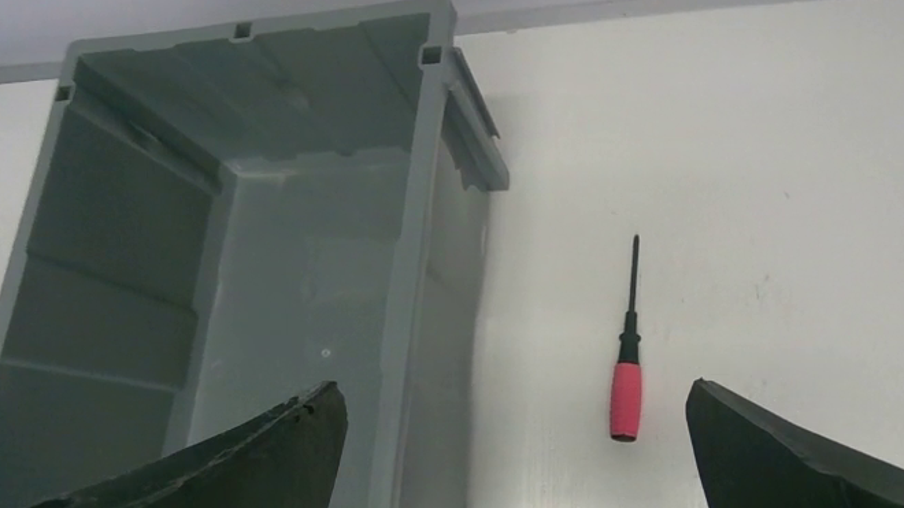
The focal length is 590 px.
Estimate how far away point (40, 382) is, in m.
0.390
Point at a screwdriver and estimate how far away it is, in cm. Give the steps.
Position in the image: (629, 374)
Edges: (623, 441), (634, 236)
Span in the image = √((634 - 623)² + (441 - 236)²) = 205 px
True span ≈ 16.1 cm
Depth = focal length · true span / span in the image = 590 · 16.1 / 205 = 46.3 cm
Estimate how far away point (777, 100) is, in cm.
47.7
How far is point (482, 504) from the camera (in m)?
0.444
